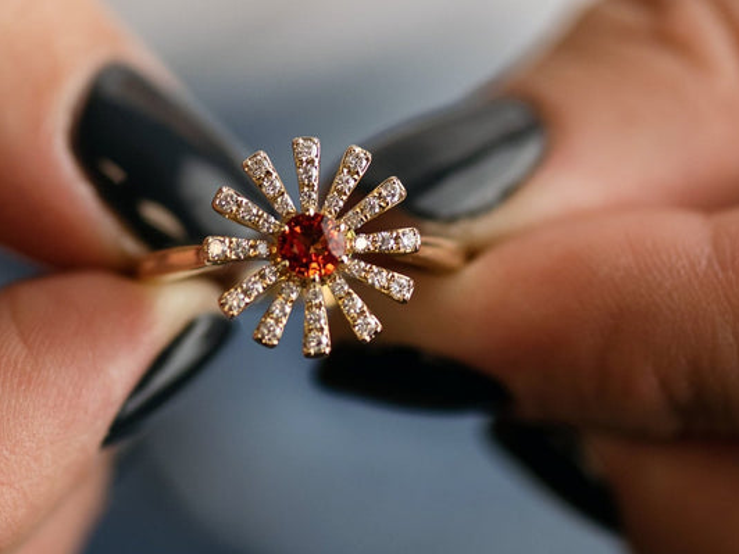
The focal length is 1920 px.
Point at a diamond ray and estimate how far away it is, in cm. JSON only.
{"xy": [307, 171], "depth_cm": 11.4}
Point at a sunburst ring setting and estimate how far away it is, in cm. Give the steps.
Pixel: (309, 247)
Edge pixels: (136, 264), (459, 247)
Apparent size = sqrt((459 - 136)^2 + (264 - 247)^2) = 323 px
Actual size ≈ 1.9 cm
Depth = focal length * actual size / apparent size = 1920 * 1.9 / 323 = 11.3 cm
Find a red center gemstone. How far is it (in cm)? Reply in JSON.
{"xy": [311, 245], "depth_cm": 11.4}
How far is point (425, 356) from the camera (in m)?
0.122
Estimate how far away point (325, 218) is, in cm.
11.4
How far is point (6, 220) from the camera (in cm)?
12.3
